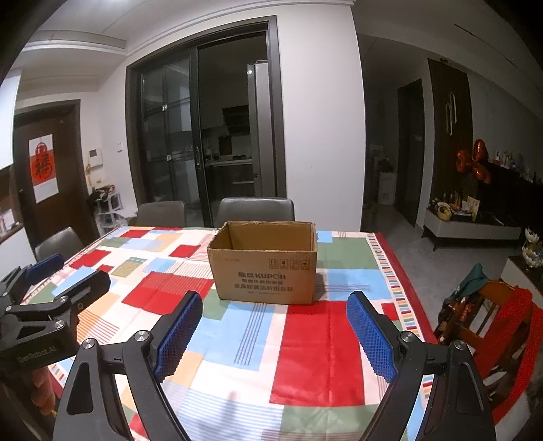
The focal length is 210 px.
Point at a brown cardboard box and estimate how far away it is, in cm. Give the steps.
Pixel: (263, 262)
Endpoints: (209, 261), (316, 263)
Size in pixels = √((316 − 209)² + (263 − 261)²) = 107 px
Real size ≈ 22.6 cm
Depth = focal length × real size / size in pixels = 210 × 22.6 / 107 = 44.4 cm
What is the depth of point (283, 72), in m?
1.17
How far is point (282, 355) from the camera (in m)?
0.35
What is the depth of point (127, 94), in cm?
133.8
